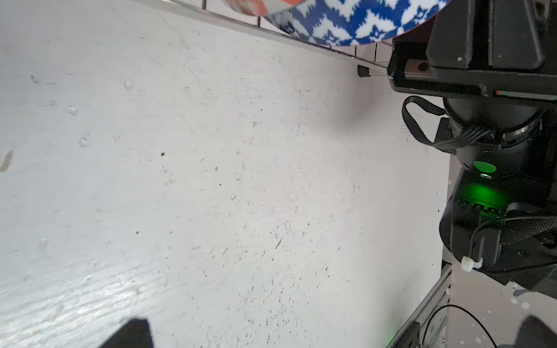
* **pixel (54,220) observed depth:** 18.3cm.
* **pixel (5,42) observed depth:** 15.5cm.
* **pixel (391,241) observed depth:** 49.7cm.
